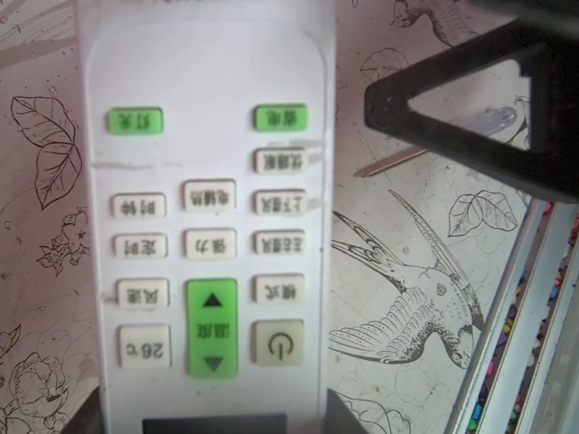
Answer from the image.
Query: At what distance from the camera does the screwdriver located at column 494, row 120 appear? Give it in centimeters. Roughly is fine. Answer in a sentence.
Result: It's 32 centimeters away.
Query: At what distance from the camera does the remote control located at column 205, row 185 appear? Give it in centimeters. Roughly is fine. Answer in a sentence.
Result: It's 7 centimeters away.
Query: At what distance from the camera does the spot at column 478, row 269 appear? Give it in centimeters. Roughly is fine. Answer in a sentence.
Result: It's 29 centimeters away.
